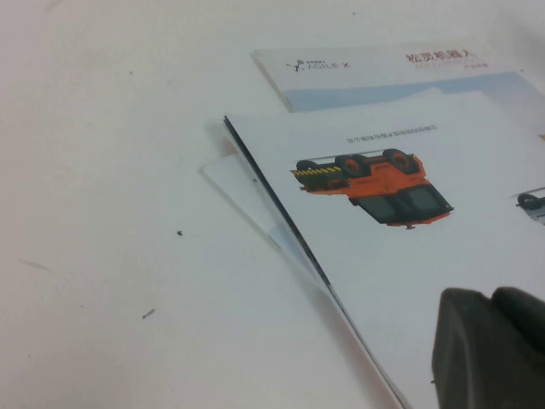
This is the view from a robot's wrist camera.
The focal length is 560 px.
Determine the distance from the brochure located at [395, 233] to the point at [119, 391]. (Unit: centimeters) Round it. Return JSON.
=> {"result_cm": 16}
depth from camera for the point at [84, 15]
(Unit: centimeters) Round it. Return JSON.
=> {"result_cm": 40}
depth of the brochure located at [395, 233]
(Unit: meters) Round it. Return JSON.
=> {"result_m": 0.30}
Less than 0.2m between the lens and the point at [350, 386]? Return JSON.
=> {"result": false}
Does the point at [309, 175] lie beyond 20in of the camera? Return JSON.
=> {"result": false}
